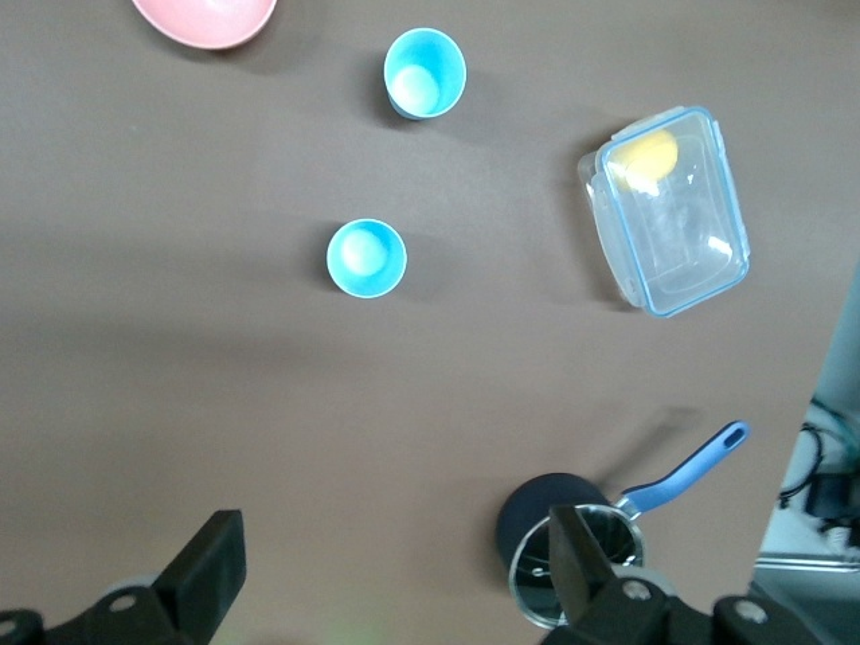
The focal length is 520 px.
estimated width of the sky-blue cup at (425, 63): 83mm
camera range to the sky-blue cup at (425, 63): 536mm
